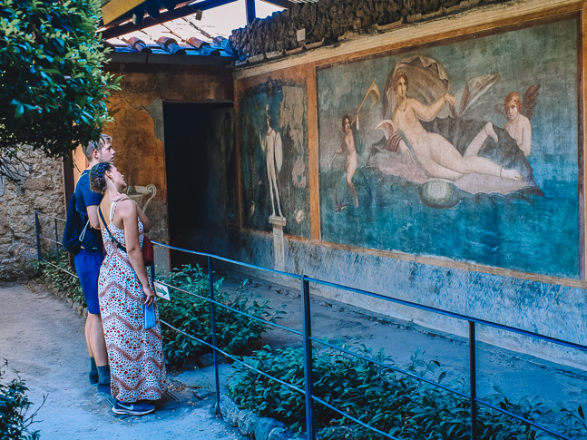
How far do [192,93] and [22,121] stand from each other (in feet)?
24.9

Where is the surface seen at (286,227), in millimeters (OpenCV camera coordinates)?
(-100, 107, 9755)

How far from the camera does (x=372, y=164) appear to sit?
7936 mm

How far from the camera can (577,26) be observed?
17.9 ft

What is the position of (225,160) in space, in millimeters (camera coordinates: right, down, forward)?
(-1135, -1005, 11403)

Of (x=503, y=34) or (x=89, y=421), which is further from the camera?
(x=503, y=34)

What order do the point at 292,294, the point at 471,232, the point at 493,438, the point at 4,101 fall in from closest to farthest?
the point at 4,101 → the point at 493,438 → the point at 471,232 → the point at 292,294

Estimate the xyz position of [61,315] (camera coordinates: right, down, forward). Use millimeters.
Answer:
(-2828, 1167, 8365)

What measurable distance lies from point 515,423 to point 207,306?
3.64 metres

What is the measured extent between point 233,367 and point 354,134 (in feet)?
11.6

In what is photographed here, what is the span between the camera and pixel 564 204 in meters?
5.63

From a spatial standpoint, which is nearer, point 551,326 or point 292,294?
point 551,326

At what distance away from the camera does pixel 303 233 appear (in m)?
9.36

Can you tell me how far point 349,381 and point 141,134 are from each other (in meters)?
6.15

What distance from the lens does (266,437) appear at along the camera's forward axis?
4.22m

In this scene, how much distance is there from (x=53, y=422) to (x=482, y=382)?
10.8 feet

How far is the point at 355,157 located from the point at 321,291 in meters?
2.01

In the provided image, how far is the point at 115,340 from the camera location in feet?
16.5

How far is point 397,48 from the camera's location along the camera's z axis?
7378 millimetres

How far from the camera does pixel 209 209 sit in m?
12.3

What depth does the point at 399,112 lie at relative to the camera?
742 cm

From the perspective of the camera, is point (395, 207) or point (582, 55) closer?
point (582, 55)

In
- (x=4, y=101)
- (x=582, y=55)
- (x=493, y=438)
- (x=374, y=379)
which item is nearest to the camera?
(x=4, y=101)
